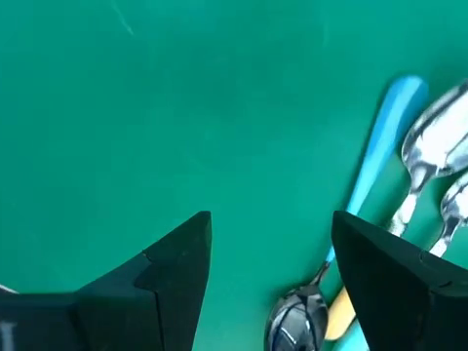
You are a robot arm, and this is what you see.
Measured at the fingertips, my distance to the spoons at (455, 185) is 118 mm.
